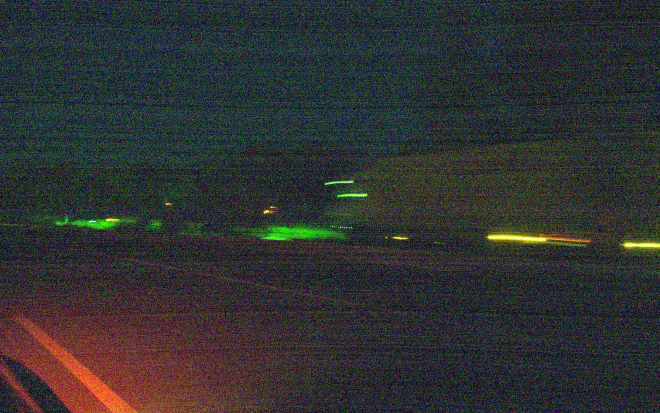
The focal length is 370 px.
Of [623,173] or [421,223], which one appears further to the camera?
[421,223]

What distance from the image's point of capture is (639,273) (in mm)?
4355

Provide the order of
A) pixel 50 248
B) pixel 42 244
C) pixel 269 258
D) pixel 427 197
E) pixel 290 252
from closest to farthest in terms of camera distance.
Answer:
pixel 290 252, pixel 269 258, pixel 427 197, pixel 50 248, pixel 42 244

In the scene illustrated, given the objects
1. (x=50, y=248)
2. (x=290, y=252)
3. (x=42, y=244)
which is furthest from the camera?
(x=42, y=244)

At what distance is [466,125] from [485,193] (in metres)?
9.56

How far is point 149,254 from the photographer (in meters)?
12.8

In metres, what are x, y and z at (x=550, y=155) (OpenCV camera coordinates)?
(7.03, -1.57, 11.70)

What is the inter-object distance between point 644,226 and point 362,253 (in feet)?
28.6

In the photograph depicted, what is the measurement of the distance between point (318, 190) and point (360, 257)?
6031cm

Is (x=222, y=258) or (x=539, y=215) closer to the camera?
(x=222, y=258)

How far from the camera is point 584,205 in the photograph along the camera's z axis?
1113cm

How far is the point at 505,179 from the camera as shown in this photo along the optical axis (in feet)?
41.3

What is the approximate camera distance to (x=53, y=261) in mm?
11620

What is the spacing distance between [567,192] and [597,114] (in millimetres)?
6595

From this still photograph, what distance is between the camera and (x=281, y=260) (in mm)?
9687

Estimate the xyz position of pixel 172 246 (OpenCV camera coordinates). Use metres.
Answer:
(-6.17, 1.54, 14.46)

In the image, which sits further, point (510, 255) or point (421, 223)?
point (421, 223)

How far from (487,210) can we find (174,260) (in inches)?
414

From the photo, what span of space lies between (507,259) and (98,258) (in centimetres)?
1225

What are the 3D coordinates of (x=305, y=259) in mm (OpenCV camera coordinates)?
(-615, 1282, 9158)

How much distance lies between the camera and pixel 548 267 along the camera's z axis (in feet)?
16.4

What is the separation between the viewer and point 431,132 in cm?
2433

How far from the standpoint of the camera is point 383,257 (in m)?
6.81
